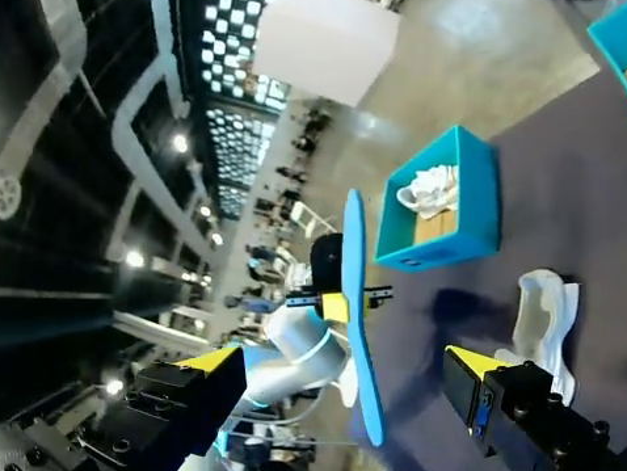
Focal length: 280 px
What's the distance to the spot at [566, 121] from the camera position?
Roughly 1.2 feet.
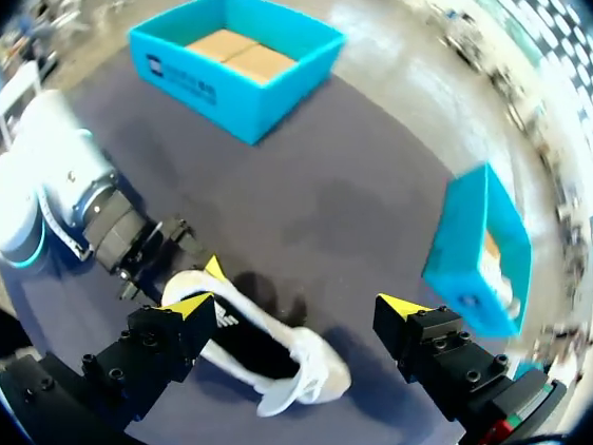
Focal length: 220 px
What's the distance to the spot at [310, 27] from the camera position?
Roughly 1.2 feet.
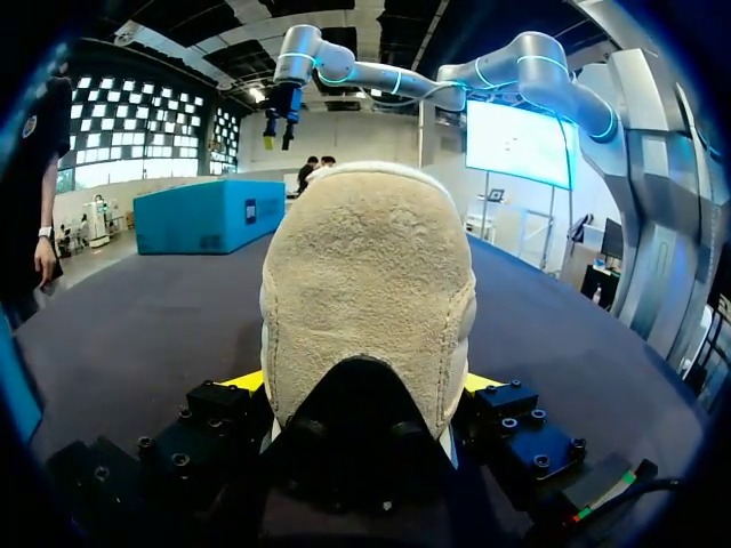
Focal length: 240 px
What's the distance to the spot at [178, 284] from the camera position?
Roughly 0.9 feet.
